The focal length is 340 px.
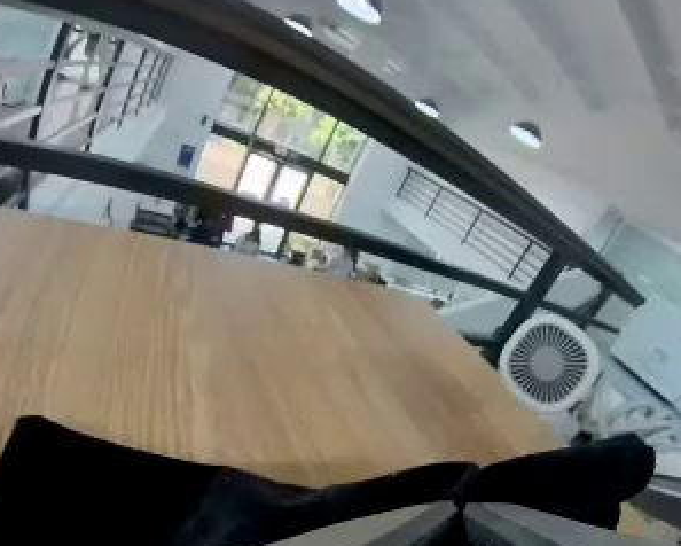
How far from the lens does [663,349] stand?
0.70 meters

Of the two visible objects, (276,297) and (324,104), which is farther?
(324,104)

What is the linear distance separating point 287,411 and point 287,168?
7521 mm

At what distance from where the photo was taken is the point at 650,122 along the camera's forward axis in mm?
3870

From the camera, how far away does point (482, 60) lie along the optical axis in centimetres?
526.4

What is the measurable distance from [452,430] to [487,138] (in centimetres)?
709.9

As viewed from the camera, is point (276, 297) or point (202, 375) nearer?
point (202, 375)

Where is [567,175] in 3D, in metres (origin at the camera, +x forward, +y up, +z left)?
(4.958, 1.789, -3.637)

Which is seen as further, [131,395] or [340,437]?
[340,437]

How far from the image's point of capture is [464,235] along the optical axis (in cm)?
644.5

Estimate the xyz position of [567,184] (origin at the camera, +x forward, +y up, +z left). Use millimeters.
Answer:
(4960, 1628, -3641)

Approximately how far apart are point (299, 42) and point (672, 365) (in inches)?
44.89

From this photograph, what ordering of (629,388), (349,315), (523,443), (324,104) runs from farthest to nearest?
(629,388)
(324,104)
(349,315)
(523,443)

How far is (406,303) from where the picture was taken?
506 mm

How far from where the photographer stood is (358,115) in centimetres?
49.1

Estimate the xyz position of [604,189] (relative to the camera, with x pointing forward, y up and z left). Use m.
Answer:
(4.436, 1.507, -3.999)

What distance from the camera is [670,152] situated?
3.59 metres

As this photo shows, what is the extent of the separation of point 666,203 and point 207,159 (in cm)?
798.5

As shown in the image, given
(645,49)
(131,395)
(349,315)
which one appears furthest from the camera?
(645,49)

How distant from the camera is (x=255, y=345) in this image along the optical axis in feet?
0.91

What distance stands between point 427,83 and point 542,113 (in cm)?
235.7

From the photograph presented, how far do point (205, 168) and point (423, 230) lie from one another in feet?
14.74

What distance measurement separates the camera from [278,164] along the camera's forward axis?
23.870 ft
